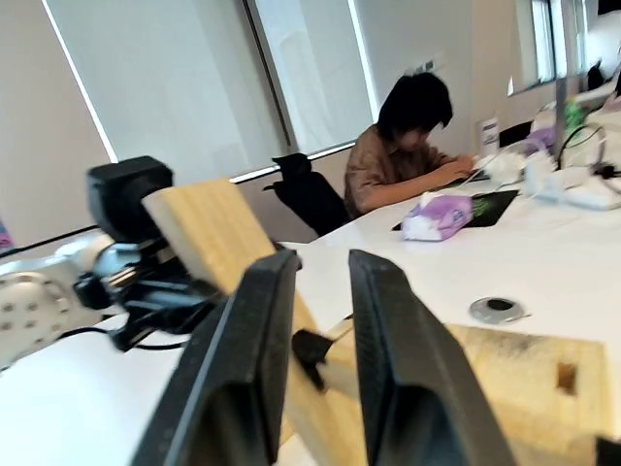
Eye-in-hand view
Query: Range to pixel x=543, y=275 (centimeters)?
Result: approximately 36.6 cm
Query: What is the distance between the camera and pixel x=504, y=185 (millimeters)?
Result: approximately 748 mm
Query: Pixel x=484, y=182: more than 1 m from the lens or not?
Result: no
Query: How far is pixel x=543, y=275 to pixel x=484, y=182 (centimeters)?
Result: approximately 55.7 cm
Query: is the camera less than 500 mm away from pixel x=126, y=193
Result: yes
